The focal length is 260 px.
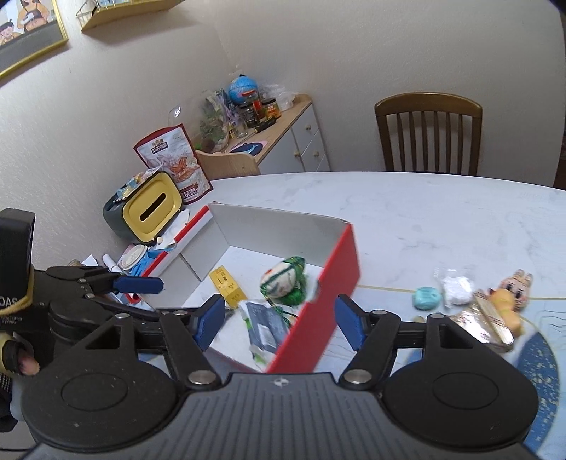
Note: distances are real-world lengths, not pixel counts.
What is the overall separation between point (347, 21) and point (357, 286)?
102.0 cm

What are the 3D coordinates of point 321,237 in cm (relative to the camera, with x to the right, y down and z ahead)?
(5.7, 0.2, 37.1)

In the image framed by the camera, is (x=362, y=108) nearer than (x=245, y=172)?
No

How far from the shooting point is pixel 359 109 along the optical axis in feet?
3.44

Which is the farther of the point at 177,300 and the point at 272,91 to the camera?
the point at 272,91

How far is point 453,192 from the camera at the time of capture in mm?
442

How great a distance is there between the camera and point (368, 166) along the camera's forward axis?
123.9 centimetres

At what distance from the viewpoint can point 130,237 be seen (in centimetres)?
60.0

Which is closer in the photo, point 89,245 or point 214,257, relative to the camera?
point 214,257

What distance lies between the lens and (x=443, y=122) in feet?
2.80

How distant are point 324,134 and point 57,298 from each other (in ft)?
4.12

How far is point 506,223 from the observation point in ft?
1.13

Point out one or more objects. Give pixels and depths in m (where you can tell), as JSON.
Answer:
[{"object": "plush toy", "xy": [509, 294]}, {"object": "green-and-white tasselled pouch", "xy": [283, 280], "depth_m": 0.347}, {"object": "yellow carton", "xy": [226, 287], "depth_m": 0.410}, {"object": "blue-and-white packet", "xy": [264, 326], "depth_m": 0.309}]

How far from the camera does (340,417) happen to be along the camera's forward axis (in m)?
0.04

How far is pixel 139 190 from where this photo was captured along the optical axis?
577 mm

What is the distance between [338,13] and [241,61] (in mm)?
513

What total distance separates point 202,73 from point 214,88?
0.09 m

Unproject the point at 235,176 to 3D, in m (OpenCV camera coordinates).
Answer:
(-0.138, -0.181, 0.779)
